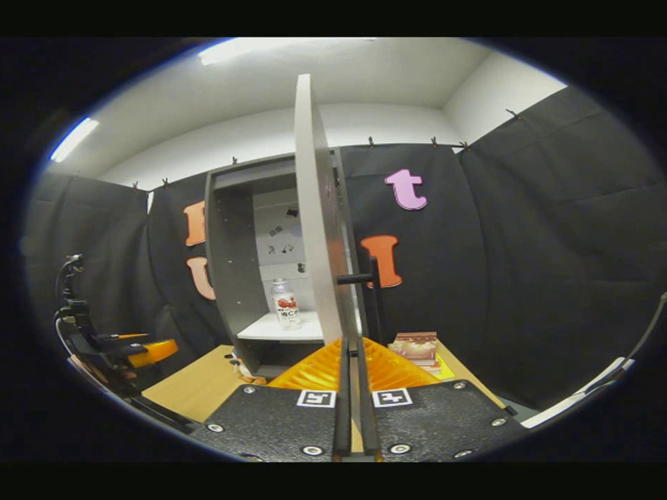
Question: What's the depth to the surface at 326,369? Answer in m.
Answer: Maybe 0.093 m.

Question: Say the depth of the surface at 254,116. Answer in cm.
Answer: Around 145.2 cm.

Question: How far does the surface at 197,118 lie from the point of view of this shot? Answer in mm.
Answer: That's 1315 mm.

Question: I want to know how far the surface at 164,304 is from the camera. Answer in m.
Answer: It's 0.980 m away.

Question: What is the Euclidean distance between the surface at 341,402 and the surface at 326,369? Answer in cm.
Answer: Somewhere around 2.8 cm.

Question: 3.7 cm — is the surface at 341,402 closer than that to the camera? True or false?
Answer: false

